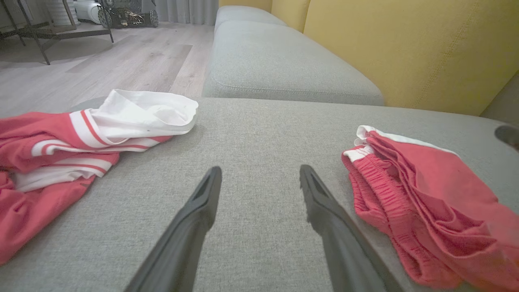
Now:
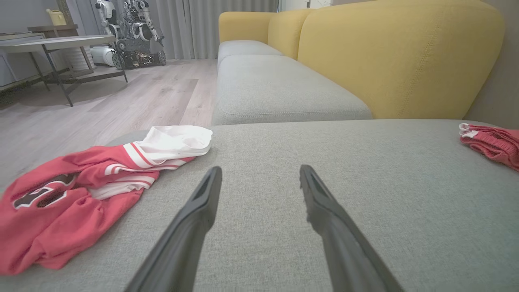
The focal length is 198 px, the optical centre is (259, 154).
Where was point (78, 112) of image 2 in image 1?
[55, 72]
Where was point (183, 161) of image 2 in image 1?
[155, 141]
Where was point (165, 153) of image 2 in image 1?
[128, 128]
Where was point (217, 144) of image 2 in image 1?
[205, 121]
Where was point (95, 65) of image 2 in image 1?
[79, 21]
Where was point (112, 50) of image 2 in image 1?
[98, 5]
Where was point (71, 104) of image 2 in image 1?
[48, 63]
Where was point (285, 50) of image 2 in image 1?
[290, 21]
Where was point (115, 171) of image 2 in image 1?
[47, 151]
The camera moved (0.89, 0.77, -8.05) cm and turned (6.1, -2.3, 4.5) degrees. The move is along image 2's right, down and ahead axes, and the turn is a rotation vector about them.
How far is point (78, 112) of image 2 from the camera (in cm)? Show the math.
Same point in image 1: (55, 72)
Lens distortion: too large to triangulate
Estimated depth: about 141.2 cm
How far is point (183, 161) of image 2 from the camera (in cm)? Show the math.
Same point in image 1: (155, 141)
Lens distortion: small
Corrected for the turn = (155, 141) rotated by (-6.1, 2.3, -4.5) degrees = (165, 170)
Parallax in x = 165 - 183 = -18 px
Pixels from centre = 165 - 259 = -94 px
Depth = (focal length * move right - pixels from centre * move ahead) / parallax = (198 * 0.89 - (-94) * (-8.05)) / (-18) = (176.22 - 756.7) / (-18) = -580.48 / (-18) = 32.2 cm
